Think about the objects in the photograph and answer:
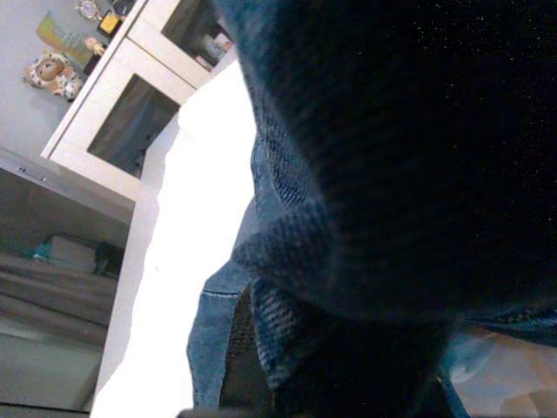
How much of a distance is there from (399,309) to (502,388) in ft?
0.44

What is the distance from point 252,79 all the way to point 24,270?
1.33 meters

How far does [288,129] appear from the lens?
6.5cm

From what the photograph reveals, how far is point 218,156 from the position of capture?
0.48m

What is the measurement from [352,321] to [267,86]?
0.05 meters

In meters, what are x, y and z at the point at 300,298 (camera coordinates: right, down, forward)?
(0.004, 0.017, 0.068)

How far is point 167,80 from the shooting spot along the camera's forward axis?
0.97m

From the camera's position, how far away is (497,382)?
0.15 metres

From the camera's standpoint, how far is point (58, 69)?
1.08 metres

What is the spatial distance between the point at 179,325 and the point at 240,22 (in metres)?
0.33

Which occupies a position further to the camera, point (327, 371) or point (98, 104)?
point (98, 104)

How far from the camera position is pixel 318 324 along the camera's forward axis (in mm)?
66

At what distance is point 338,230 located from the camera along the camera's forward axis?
2.37 inches

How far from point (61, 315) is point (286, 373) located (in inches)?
53.64

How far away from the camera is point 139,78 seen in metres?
0.94

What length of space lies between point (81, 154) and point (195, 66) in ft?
1.29

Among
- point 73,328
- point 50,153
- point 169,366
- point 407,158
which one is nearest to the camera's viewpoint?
point 407,158

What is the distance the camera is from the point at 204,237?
15.90 inches

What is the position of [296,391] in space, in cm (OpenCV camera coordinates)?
(0.3, 3.5, 6.6)

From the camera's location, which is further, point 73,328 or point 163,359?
point 73,328

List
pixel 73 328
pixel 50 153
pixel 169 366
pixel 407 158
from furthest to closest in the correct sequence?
pixel 73 328 → pixel 50 153 → pixel 169 366 → pixel 407 158

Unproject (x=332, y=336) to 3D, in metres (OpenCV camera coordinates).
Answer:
(0.010, 0.024, 0.066)

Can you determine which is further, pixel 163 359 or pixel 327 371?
pixel 163 359
